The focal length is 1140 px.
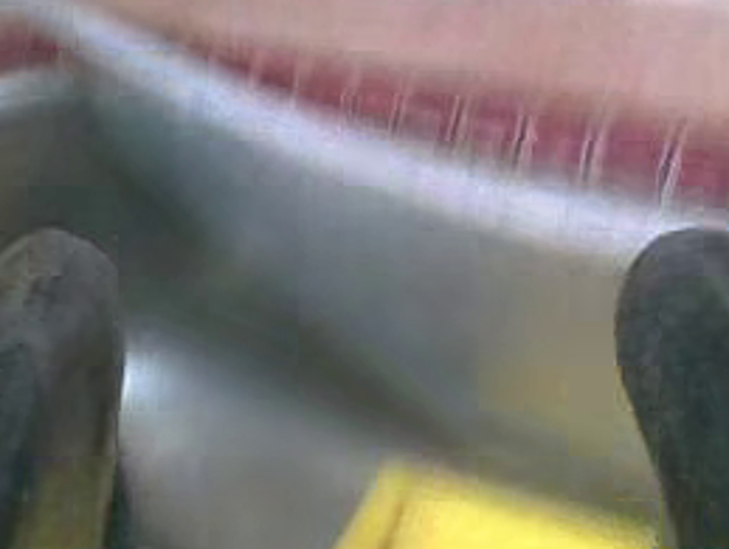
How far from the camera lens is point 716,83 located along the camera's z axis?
26.8 cm

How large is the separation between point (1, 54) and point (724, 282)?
0.34m

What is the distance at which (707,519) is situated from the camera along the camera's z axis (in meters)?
0.08

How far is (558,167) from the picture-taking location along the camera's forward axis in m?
0.26

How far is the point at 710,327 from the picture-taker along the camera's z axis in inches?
3.43

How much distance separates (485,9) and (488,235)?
8.5 centimetres

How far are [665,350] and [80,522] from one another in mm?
48

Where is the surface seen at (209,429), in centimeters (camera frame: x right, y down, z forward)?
(-5.6, 5.4, 39.9)

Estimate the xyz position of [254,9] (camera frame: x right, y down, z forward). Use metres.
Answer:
(-0.036, -0.084, 0.352)

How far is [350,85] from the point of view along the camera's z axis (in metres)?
0.30

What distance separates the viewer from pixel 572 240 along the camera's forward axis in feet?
0.82

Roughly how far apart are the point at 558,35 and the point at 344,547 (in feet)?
0.53

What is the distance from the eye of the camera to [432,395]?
325mm

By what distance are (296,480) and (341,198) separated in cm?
12.0

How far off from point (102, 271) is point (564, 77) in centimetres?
20.7

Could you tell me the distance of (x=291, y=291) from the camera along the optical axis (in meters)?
0.34

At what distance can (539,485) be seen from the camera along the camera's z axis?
1.037 ft

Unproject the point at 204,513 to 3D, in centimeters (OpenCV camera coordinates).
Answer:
(-5.6, 8.1, 38.7)
